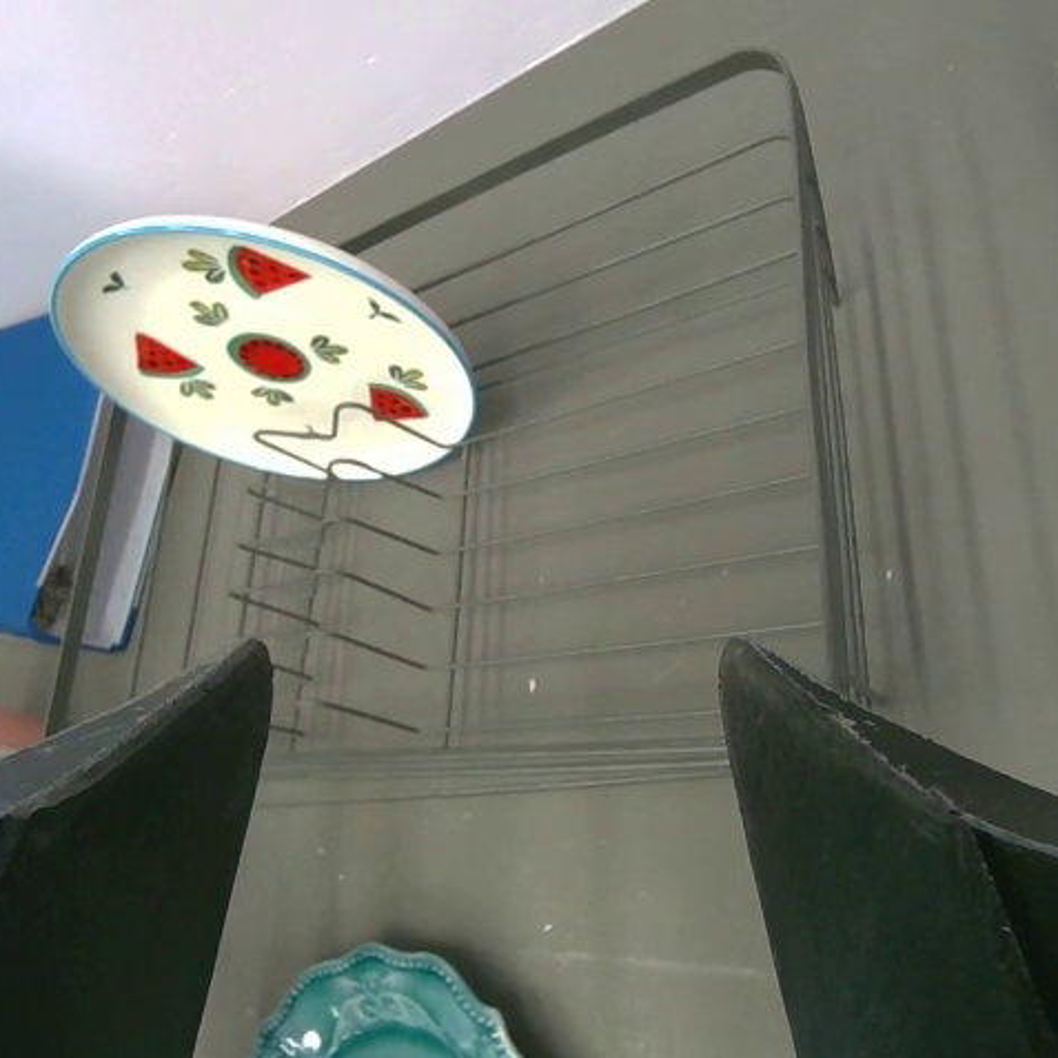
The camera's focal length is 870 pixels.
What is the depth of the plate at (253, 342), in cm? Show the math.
True size ~ 19.8 cm
Opposite edges: (55, 288), (473, 407)
Size in pixels = sqrt((473 - 55)**2 + (407 - 288)**2) = 435 px
Distance = focal length * true size / size in pixels = 870 * 19.8 / 435 = 39.6 cm
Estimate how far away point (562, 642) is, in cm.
41.4
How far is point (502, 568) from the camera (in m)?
0.45
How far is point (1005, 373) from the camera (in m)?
0.33
